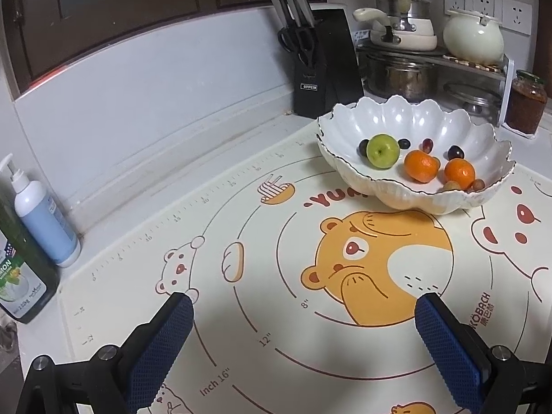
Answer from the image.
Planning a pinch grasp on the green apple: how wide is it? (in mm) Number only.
49
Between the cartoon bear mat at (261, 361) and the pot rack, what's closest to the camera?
cartoon bear mat
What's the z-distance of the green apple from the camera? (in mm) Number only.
362
